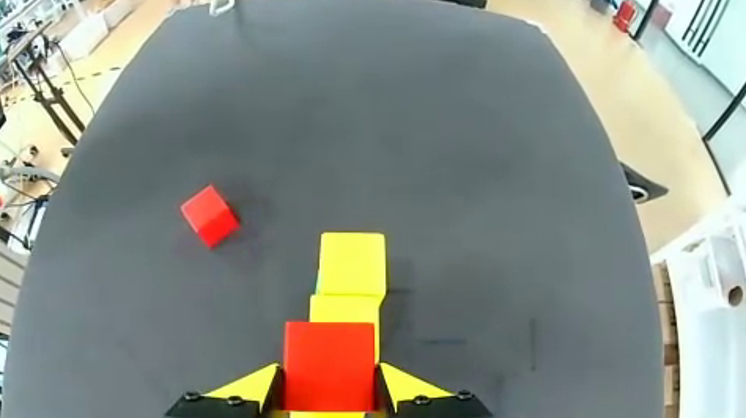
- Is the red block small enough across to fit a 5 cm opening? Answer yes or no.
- Yes.
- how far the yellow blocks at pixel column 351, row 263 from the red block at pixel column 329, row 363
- It comes to 6.8 cm.
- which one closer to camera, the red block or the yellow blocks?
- Looks like the red block.
